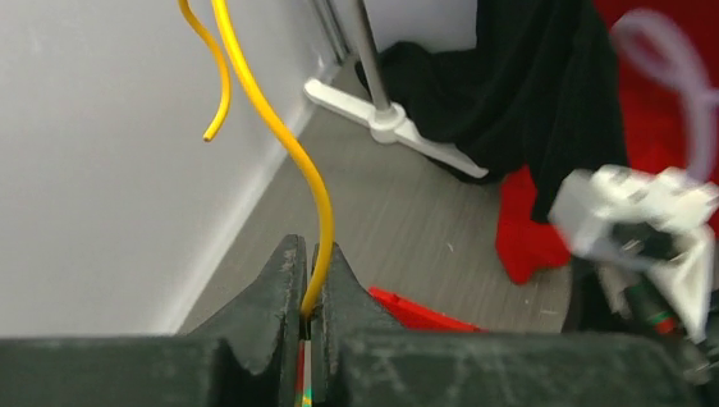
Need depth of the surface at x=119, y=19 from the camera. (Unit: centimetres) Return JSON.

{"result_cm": 60.6}

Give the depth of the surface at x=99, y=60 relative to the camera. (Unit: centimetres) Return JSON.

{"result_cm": 59.1}

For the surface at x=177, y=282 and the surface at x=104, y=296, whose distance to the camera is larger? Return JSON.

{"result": "surface at x=177, y=282"}

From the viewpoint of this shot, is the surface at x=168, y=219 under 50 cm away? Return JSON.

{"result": false}

